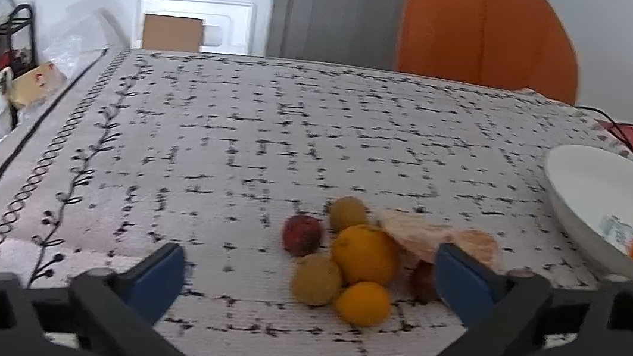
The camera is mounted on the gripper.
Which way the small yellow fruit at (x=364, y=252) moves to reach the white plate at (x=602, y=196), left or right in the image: right.
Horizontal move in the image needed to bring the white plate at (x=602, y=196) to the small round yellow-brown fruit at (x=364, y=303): left.
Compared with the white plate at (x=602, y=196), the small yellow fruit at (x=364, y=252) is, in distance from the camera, closer.
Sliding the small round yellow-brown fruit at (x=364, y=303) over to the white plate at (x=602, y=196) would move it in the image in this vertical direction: up.
